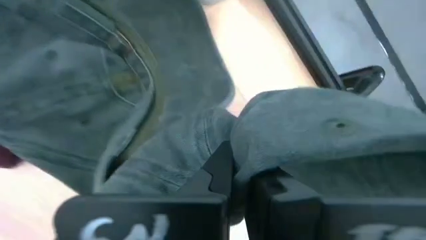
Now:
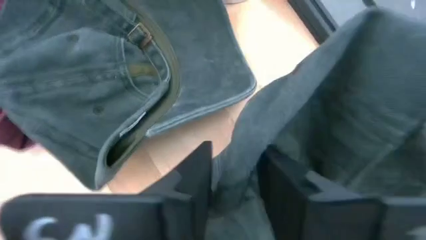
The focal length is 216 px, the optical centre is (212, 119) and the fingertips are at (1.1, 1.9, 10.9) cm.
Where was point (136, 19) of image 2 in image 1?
[114, 28]
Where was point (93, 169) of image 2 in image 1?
[89, 180]
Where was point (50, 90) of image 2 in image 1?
[36, 111]
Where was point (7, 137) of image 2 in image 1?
out of view
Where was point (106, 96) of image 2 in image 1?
[92, 108]
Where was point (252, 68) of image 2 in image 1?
[231, 71]
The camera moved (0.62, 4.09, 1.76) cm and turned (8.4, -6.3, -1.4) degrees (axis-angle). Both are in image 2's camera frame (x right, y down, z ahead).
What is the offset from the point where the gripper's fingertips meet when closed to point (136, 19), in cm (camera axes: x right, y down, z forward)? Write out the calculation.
Match in image 1: (114, 28)
Lens distortion: small
Corrected for the turn = (114, 28) rotated by (-8.4, 6.3, 1.4) degrees = (147, 64)
Shift in y = 64 - 19 = 45 px
Pixels from centre = 64 - 119 = -55 px
Depth = (focal length * move down - pixels from centre * move ahead) / shift = (216 * 4.09 - (-55) * 1.76) / 45 = (883.44 - (-96.8)) / 45 = 980.24 / 45 = 21.8 cm
Right of the camera ~ -7.8 cm
Down from the camera ~ -10.2 cm
From the fingertips = (right, down, depth) - fingertips = (-7.8, -10.2, 21.8) - (1.1, 1.9, 10.9) = (-8.9, -12.1, 10.9) cm
If I closed now, would that point be between the fingertips? no
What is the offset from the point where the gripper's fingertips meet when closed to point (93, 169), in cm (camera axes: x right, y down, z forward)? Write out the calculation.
Match in image 1: (89, 180)
Lens distortion: small
Corrected for the turn = (89, 180) rotated by (-8.4, 6.3, 1.4) degrees = (112, 209)
Shift in y = 209 - 169 = 40 px
Pixels from centre = 209 - 119 = 90 px
Depth = (focal length * move down - pixels from centre * move ahead) / shift = (216 * 4.09 - 90 * 1.76) / 40 = (883.44 - 158.4) / 40 = 725.04 / 40 = 18.1 cm
Right of the camera = (x - centre x) * depth / focal length = (93 - 212) * 18.1 / 216 = -10.0 cm
Down from the camera = (y - centre y) * depth / focal length = (169 - 119) * 18.1 / 216 = 4.2 cm
From the fingertips = (right, down, depth) - fingertips = (-10.0, 4.2, 18.1) - (1.1, 1.9, 10.9) = (-11.1, 2.3, 7.2) cm
If I closed now, would that point be between the fingertips? no
